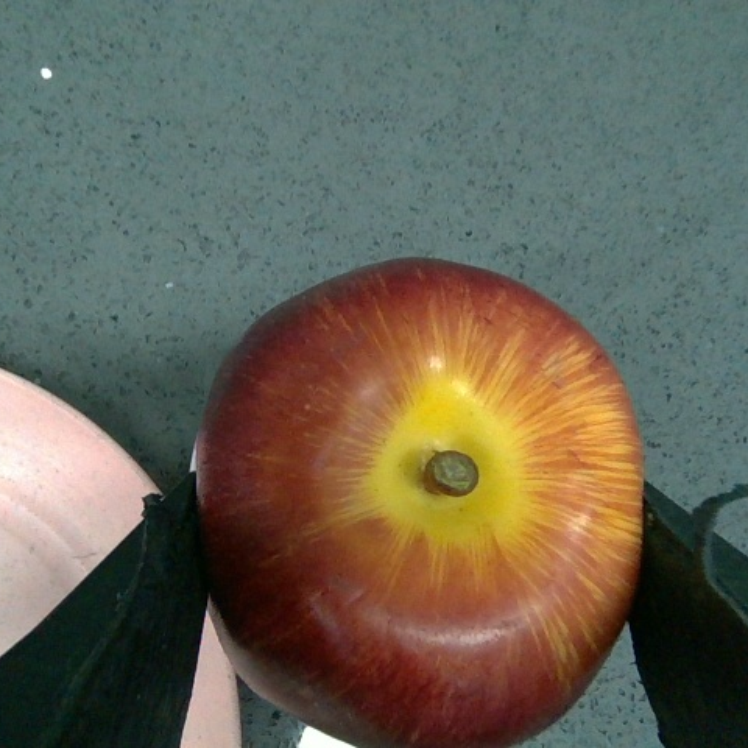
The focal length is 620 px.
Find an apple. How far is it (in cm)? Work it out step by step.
Location: (419, 458)
Edge pixels: (198, 503), (641, 503)
Size in pixels = 641 − 198 = 443 px
Physical size ≈ 6.2 cm
Depth = focal length × physical size / size in pixels = 620 × 6.2 / 443 = 8.7 cm
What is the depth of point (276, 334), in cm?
9.2
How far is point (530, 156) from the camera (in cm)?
28.0
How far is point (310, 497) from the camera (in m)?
0.081
